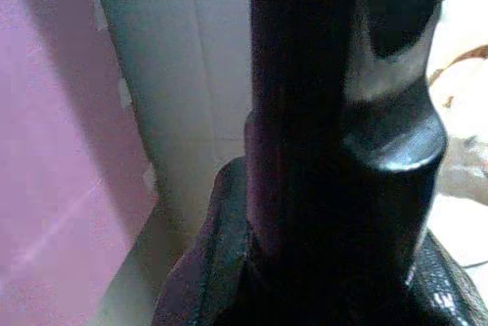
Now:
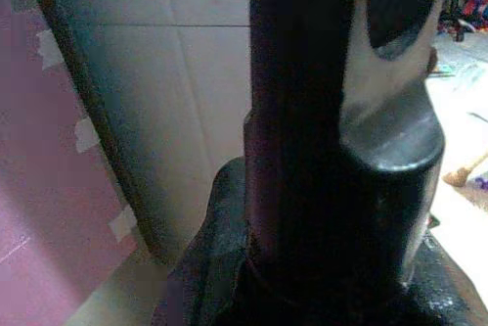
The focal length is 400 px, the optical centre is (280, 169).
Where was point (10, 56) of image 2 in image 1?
[80, 18]
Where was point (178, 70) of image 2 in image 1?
[195, 37]
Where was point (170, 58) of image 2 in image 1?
[188, 26]
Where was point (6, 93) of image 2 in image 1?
[80, 50]
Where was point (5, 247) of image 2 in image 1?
[87, 184]
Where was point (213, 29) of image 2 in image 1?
[234, 0]
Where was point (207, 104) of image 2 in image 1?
[220, 65]
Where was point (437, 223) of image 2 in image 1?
hidden
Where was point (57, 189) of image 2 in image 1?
[112, 138]
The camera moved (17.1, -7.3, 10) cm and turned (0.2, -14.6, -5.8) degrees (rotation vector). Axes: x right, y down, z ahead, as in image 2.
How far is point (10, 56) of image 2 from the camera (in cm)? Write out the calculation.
Match in image 1: (80, 18)
Lens distortion: small
Without the rotation = (80, 18) rotated by (-0.2, 14.6, 5.8) degrees = (210, 19)
Disparity in x = 210 - 10 = 200 px
Pixels from centre = 210 - 280 = -70 px
Depth = (focal length * move right - pixels from centre * move ahead) / disparity = (400 * 17.1 - (-70) * 10) / 200 = (6840 - (-700)) / 200 = 7540 / 200 = 37.7 cm
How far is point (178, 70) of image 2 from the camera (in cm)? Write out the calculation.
Match in image 1: (195, 37)
Lens distortion: small
Without the rotation = (195, 37) rotated by (-0.2, 14.6, 5.8) degrees = (311, 38)
Disparity in x = 311 - 178 = 133 px
Pixels from centre = 311 - 280 = 31 px
Depth = (focal length * move right - pixels from centre * move ahead) / disparity = (400 * 17.1 - 31 * 10) / 133 = (6840 - 310) / 133 = 6530 / 133 = 49.1 cm
